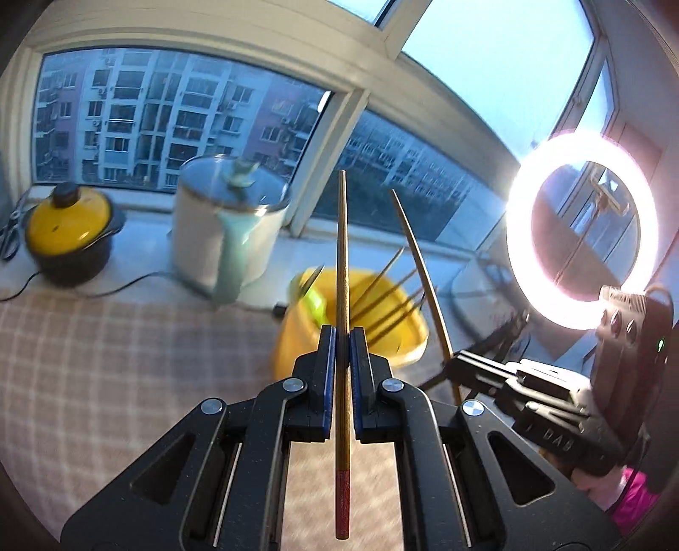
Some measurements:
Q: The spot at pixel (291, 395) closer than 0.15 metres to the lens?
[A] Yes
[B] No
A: [A]
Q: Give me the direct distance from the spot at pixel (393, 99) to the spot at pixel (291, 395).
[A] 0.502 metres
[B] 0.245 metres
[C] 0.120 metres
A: [A]
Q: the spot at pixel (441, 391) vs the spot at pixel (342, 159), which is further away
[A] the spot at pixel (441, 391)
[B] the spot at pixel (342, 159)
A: [B]
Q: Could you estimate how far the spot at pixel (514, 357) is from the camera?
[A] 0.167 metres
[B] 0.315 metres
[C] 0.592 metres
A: [C]
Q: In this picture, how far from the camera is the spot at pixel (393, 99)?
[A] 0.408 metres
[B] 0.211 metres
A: [A]
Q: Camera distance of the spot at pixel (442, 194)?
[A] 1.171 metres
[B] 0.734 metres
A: [B]
